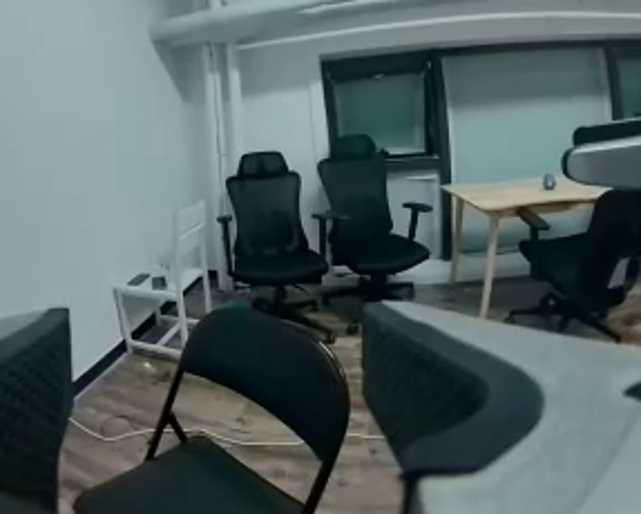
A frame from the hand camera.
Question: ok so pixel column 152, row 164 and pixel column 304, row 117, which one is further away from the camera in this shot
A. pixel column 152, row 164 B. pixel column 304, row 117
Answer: B

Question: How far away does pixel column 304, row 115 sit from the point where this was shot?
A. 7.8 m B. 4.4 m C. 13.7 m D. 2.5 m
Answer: D

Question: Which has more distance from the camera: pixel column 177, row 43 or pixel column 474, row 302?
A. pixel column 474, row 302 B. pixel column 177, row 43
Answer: A

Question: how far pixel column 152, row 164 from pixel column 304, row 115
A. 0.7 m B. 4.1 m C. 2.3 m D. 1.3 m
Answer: D

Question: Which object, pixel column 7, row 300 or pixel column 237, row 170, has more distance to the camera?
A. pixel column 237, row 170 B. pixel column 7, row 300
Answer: A

